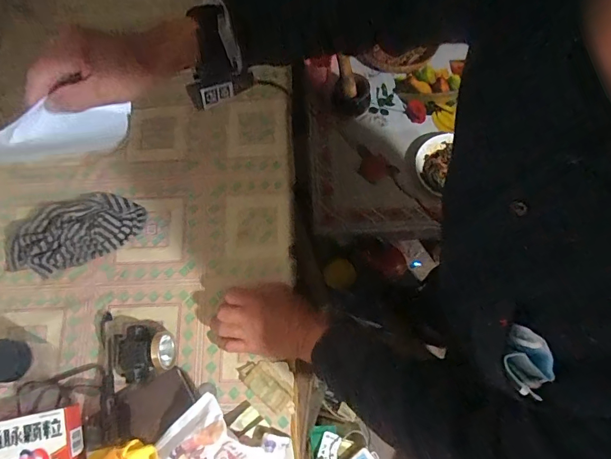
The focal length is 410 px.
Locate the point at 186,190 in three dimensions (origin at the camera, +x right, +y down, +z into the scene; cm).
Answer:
(-18.1, -5.9, 62.2)

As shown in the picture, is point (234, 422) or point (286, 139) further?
point (286, 139)

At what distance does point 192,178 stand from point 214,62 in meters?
0.239

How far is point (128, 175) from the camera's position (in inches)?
24.80

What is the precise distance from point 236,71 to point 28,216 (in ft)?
1.361

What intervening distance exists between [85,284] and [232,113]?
0.333m

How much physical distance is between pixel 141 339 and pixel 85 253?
161mm

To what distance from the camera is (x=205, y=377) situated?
21.22 inches

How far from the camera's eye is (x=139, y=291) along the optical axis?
57.9cm

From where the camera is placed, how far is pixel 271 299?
53.9 cm

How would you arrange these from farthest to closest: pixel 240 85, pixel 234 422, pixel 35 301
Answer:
1. pixel 35 301
2. pixel 234 422
3. pixel 240 85

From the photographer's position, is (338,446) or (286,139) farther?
(338,446)

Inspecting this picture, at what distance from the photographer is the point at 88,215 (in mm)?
582

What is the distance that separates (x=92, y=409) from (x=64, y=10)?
2.460 feet

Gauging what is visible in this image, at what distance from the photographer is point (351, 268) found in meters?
1.220

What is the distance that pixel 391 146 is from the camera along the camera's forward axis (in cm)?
112.1

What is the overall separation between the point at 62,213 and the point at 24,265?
9.0 cm

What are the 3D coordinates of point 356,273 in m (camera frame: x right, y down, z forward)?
(0.155, 0.134, 1.248)

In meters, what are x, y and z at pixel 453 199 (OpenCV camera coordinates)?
(0.369, -0.076, 1.024)

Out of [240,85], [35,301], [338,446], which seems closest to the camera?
[240,85]

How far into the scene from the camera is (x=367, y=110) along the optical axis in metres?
1.129

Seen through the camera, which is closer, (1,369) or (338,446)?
(1,369)

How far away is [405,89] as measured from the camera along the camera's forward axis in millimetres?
1163
